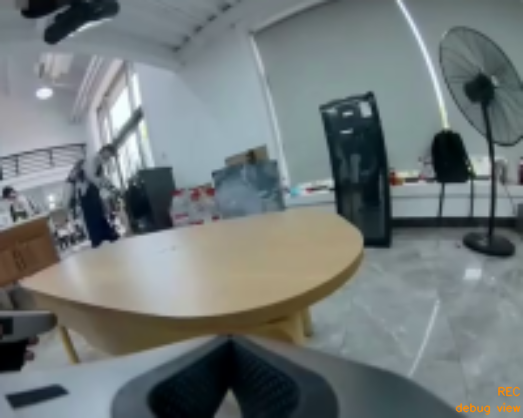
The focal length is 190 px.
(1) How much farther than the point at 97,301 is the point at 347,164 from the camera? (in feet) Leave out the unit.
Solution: 3.9
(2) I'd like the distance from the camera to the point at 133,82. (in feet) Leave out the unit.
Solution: 12.4
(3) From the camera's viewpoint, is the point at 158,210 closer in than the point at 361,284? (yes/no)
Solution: no
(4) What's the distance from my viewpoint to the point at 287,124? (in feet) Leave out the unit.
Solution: 7.2
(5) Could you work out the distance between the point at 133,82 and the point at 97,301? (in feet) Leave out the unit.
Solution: 18.9
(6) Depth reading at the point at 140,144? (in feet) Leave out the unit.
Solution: 12.9
